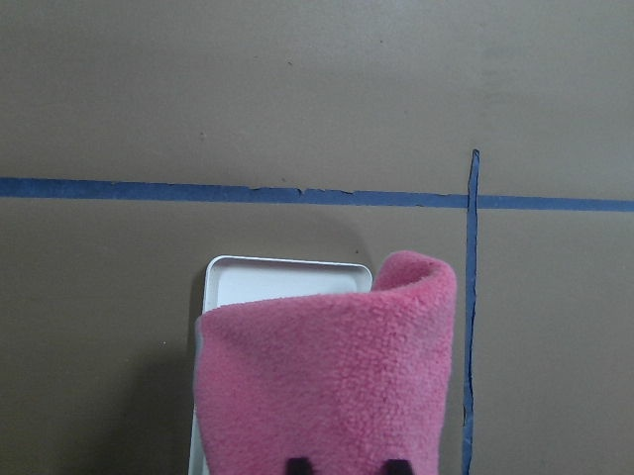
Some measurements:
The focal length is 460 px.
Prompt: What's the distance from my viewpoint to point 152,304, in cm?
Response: 26.1 cm.

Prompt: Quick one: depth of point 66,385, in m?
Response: 0.247 m.

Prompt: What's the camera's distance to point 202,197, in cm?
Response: 26.9 cm.

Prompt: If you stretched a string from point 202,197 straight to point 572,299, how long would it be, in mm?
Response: 313 mm.

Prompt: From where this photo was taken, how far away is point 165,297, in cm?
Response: 26.3 cm.

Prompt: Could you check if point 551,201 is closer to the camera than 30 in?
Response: Yes.

